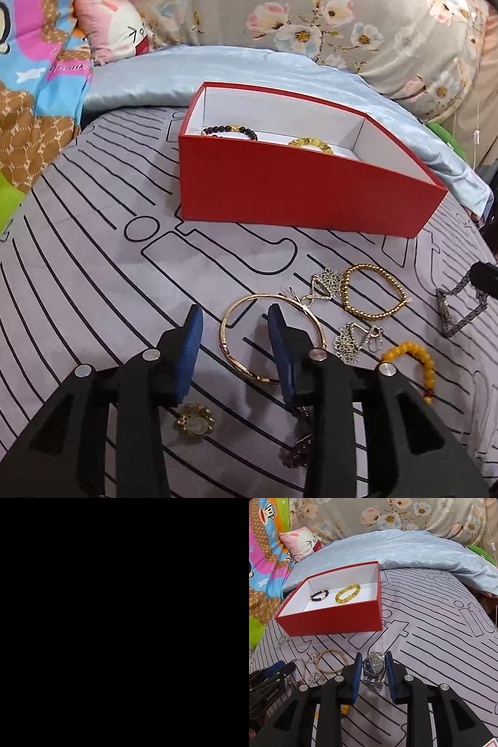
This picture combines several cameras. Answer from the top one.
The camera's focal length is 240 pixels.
(1) The spot at (348, 72) — depth? A rough figure will do. Reply in plain English.
Solution: 87 cm.
(2) How far does the red box at (295, 184) sit from the flower brooch at (194, 420)? A rough figure will do. Reply in plain English.
Solution: Just about 15 cm.
(3) How far is the red box at (295, 184) from me, looking through this camera? A rough figure will do. Reply in plain English.
Solution: Maybe 15 cm.
(4) I'm trying to tell which is farther from the camera, the flower brooch at (194, 420) or the spot at (343, 203). Reply in plain English.
Solution: I'd go with the spot at (343, 203).
(5) The spot at (248, 263) or the spot at (227, 431), which one's closer? Reply in plain English.
Solution: That would be the spot at (227, 431).
(6) How far away from the viewer does the spot at (49, 168) sit? A rough figure will do. Reply in plain English.
Solution: About 18 cm from the camera.
(7) How far is the spot at (250, 296) from where the picture was taken? A rough figure will do. Reply in plain English.
Solution: Roughly 14 cm.
(8) the depth at the spot at (261, 314)? A rough figure will do. Reply in plain English.
Solution: It's roughly 13 cm from the lens.
